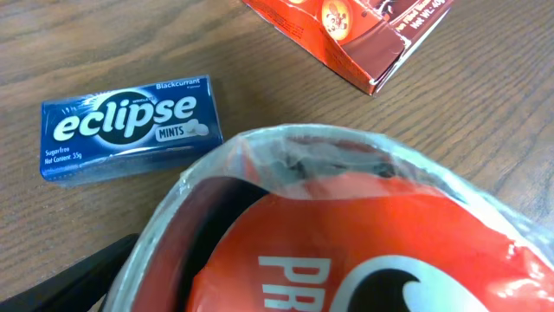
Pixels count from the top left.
1. Let's figure out how wide the blue gum pack at (135, 130) is. Tell me briefly.
40 mm, roughly.
2. What is the maximum extent of the blue gum pack at (135, 130)? Tell me briefly.
Roughly 76 mm.
3. Please tell me the depth of the blue gum pack at (135, 130) as seen from the camera. Tell me briefly.
124 mm or so.
4. Measure the blue gum pack at (135, 130) to the red biscuit pack at (362, 35), straight line. Tell me briefly.
Close to 117 mm.
